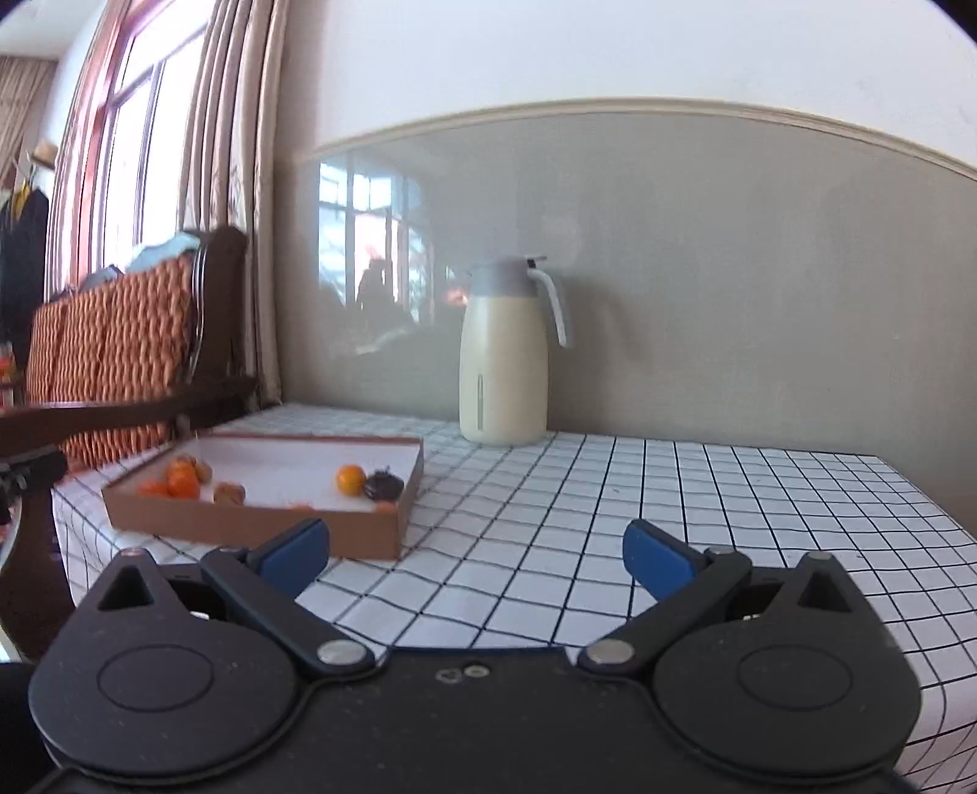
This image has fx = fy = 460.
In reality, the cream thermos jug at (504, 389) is 12.5 centimeters wide.
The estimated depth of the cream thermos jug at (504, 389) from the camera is 64.2 centimeters.
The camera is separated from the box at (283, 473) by 54.0 centimeters.
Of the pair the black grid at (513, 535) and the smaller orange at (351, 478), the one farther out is the smaller orange.
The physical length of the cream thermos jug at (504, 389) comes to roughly 26.9 centimeters.
